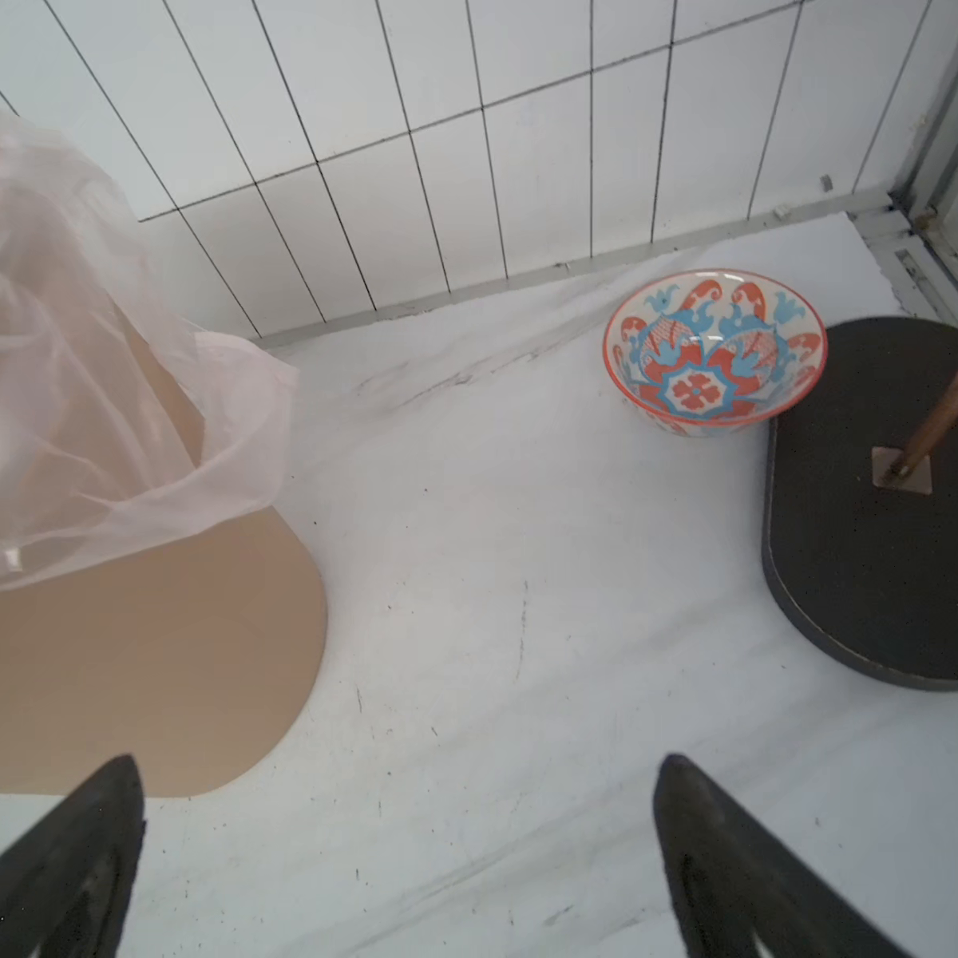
Q1. Would the bowl at 714,358 remain out ahead of the end effector after it moves 700 millimeters forward?
A1. no

Q2. In a straight line, how far is the bin at 66,647 from the fingertips? Reply in plain English.
A2. Measured from the fingertips, the bin at 66,647 is 151 millimeters away.

Q3. For the bowl at 714,358, what's the left/right correction for the gripper? Reply in plain English.
A3. The left/right displacement of the bowl at 714,358 relative to the tool tip is 223 millimeters right.

